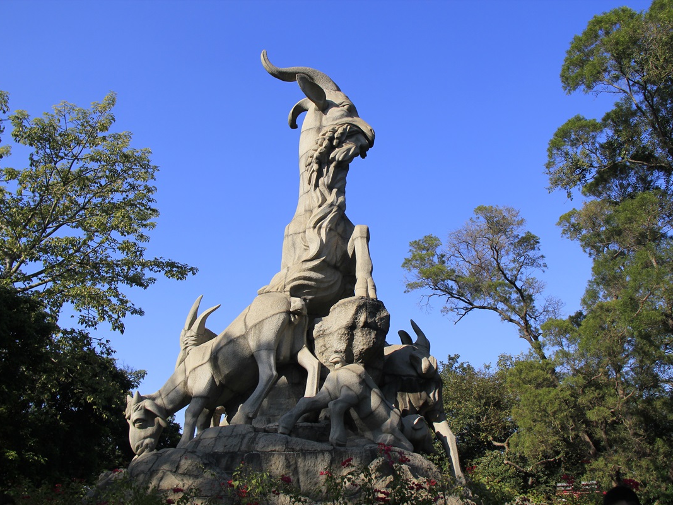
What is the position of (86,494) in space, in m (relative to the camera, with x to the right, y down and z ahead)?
(-2.22, 2.15, 6.11)

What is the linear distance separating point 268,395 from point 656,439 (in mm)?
13954

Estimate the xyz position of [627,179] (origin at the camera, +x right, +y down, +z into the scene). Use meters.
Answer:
(8.46, -2.11, 19.80)

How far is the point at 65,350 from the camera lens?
14.4 m

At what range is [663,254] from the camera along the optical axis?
664 inches

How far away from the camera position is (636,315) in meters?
15.9

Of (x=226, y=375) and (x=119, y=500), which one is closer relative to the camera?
(x=119, y=500)

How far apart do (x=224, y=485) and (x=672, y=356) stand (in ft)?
48.2

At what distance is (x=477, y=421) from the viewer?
900 inches

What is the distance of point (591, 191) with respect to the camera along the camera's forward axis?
66.7ft

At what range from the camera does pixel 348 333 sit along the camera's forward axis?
271 inches

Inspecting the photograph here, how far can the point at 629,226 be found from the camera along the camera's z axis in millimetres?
18227

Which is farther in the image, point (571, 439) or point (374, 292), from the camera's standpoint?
point (571, 439)

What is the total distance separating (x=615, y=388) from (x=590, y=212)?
5.53 m

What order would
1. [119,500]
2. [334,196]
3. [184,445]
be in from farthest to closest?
1. [334,196]
2. [184,445]
3. [119,500]

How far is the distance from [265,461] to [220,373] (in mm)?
1640

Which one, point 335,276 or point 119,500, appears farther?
point 335,276

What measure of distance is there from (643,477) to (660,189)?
754cm

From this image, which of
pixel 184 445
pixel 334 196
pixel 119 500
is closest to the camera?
pixel 119 500

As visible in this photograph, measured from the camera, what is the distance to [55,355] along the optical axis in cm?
1399

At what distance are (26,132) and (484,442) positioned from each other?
16904 millimetres

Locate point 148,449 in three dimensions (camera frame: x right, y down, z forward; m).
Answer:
(-1.95, 2.04, 7.10)

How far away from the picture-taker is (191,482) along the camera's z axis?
559 centimetres
